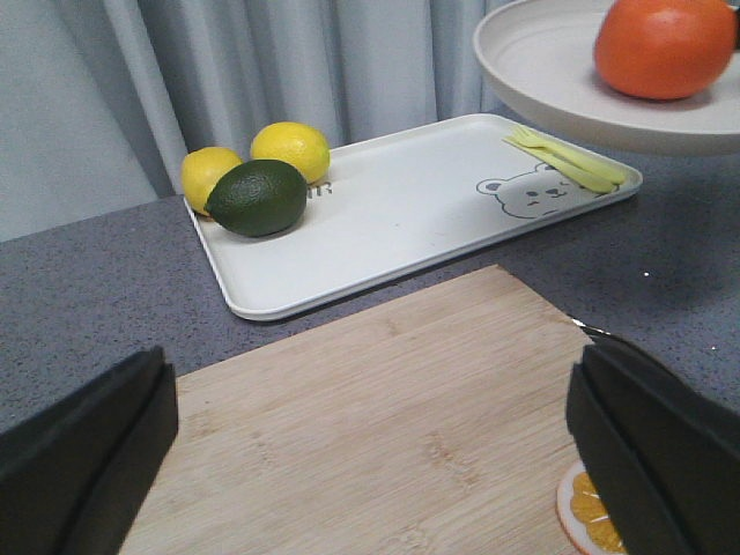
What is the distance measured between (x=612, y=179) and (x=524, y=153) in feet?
0.367

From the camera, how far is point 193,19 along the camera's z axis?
0.563 m

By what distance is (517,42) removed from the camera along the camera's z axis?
374mm

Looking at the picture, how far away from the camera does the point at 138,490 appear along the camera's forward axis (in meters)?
0.087

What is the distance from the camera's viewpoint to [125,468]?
8.2 cm

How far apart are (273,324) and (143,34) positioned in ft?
1.082

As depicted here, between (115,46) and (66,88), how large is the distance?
62mm

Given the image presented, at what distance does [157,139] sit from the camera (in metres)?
0.590

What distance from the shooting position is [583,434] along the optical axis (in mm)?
95

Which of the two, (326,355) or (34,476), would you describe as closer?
(34,476)

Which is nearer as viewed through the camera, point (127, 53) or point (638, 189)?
point (638, 189)

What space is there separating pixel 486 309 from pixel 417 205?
184 millimetres

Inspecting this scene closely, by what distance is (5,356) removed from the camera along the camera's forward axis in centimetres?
39.3

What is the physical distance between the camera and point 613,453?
0.085m

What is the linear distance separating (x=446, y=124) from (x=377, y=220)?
0.760 feet

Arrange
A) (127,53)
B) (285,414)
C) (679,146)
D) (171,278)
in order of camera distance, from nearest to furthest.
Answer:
(679,146)
(285,414)
(171,278)
(127,53)

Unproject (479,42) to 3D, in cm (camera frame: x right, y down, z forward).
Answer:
(6.3, -12.2, 33.2)

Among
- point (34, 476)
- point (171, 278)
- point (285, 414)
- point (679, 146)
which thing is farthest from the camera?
point (171, 278)

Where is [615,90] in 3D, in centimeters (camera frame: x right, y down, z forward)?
(14.2, -9.4, 33.2)

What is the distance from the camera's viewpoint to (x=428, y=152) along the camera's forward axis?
63.5 centimetres

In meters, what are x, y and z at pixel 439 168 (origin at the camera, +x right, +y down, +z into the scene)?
(0.072, -0.087, 0.590)

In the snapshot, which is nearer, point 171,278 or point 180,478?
point 180,478
